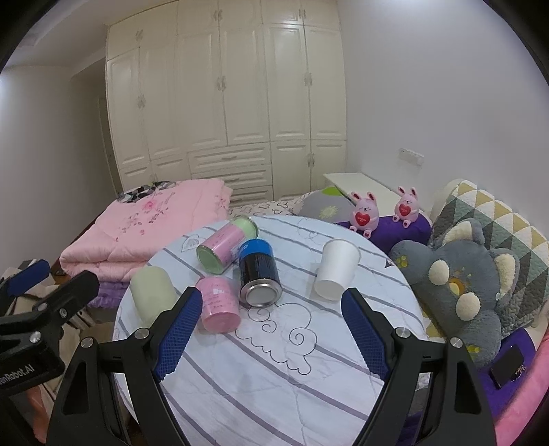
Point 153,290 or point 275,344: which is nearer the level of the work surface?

point 275,344

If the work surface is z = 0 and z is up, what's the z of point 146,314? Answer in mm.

49

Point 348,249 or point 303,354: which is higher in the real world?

point 348,249

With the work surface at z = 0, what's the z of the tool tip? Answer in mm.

168

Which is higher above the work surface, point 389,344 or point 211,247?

point 389,344

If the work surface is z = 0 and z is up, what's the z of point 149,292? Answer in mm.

59

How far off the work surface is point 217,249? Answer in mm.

52

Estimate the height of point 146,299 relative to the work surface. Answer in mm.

56

